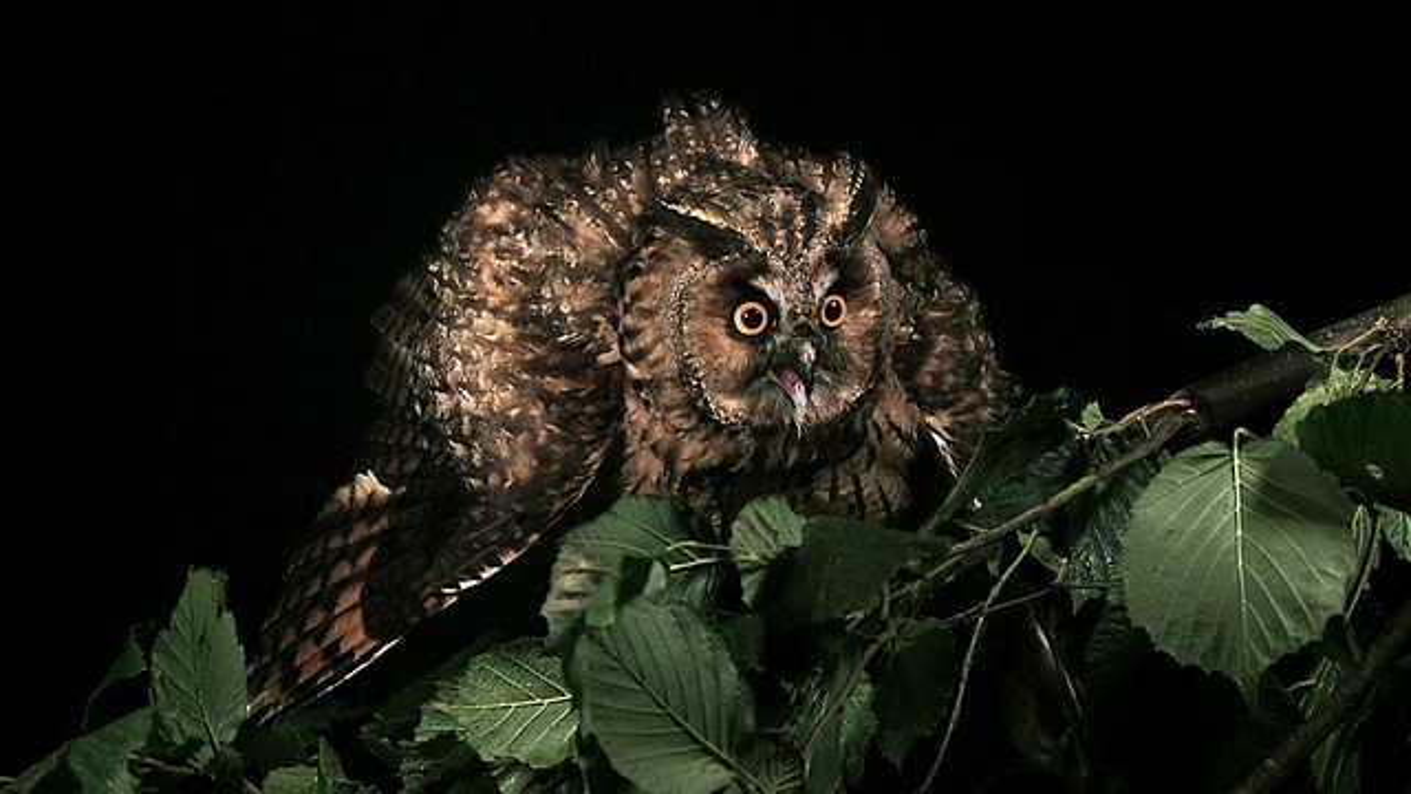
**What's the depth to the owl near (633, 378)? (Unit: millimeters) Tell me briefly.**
About 799 mm from the camera.

